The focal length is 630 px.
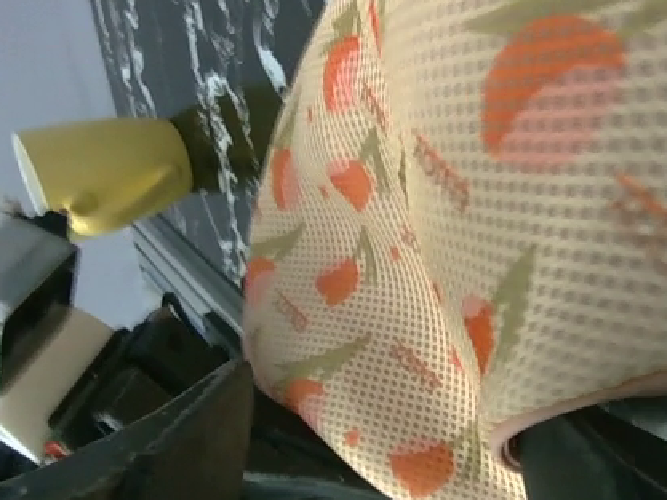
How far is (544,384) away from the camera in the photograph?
0.363 ft

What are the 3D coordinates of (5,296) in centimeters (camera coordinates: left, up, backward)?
(9.4, -1.4, -18.6)

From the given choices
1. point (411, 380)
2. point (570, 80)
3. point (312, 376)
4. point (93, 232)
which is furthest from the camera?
point (93, 232)

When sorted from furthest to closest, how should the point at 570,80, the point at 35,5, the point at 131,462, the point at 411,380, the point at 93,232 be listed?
the point at 35,5
the point at 93,232
the point at 411,380
the point at 570,80
the point at 131,462

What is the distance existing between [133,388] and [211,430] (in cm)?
11.2

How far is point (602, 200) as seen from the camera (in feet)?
0.348

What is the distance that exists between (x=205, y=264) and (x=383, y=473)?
34.5cm

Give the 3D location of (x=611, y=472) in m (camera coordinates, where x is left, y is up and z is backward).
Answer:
(-0.037, -0.030, -0.079)

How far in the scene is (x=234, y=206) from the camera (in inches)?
16.76

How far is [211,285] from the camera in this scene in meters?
0.522

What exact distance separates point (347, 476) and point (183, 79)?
30.2cm

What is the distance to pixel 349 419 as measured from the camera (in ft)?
0.703

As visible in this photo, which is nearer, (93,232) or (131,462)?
(131,462)

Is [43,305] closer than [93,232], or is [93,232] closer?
[43,305]

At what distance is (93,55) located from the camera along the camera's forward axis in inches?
23.59

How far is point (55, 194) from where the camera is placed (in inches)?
16.31

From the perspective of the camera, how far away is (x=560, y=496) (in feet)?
0.337

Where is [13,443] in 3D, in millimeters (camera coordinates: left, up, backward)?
(103, -63, -206)

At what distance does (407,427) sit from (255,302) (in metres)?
0.092

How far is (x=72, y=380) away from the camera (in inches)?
8.62

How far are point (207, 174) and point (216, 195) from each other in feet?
0.052

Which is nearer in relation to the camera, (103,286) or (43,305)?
(43,305)

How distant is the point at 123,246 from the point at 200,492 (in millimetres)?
653
